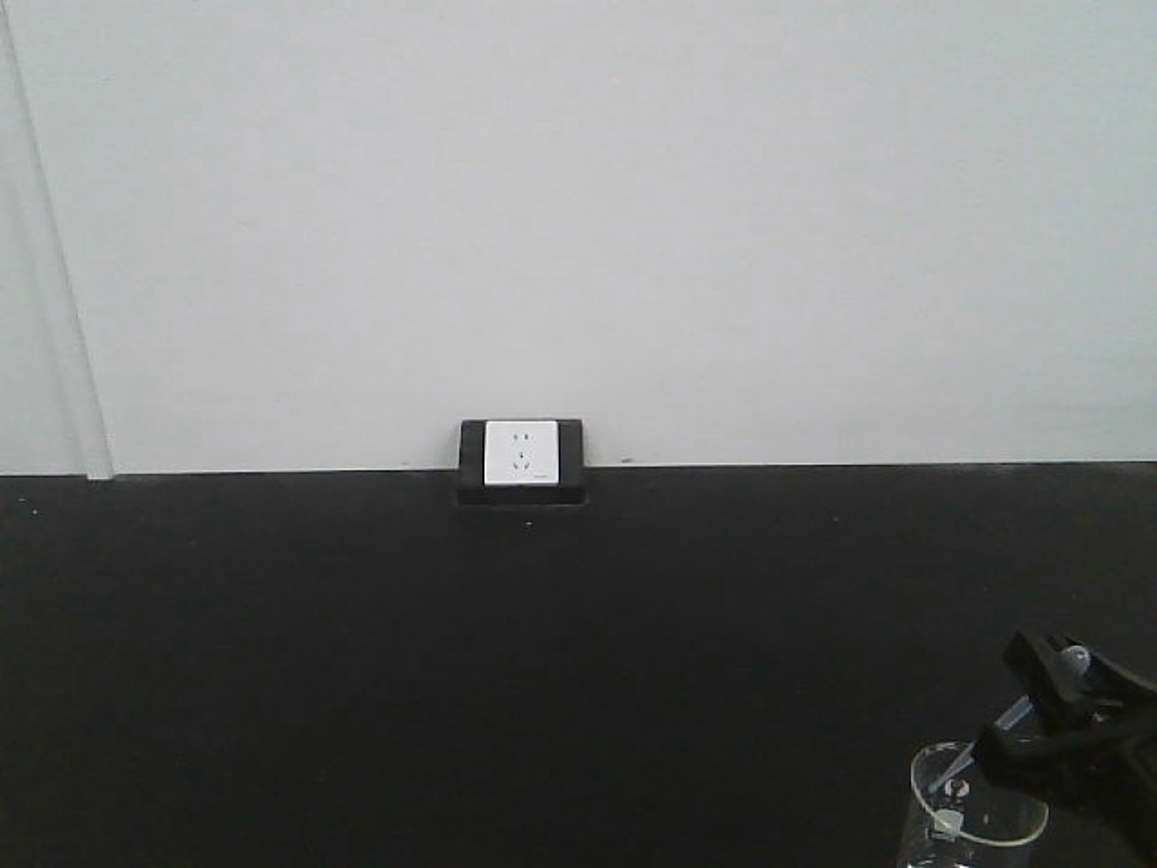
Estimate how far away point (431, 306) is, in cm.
102.0
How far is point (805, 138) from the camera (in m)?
0.961
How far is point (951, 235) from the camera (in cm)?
101.8
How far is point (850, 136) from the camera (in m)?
0.965
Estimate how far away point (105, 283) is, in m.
0.996
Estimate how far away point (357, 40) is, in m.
0.906
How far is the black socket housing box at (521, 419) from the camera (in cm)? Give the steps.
True size ≈ 14.5 cm
Opposite edges: (461, 420), (581, 418)
Size in the image = √((581 − 461)² + (420 − 418)²) = 120 px
Focal length ≈ 890 px
Distance = focal length × true size ÷ size in the image = 890 × 14.5 ÷ 120 = 107.5 cm
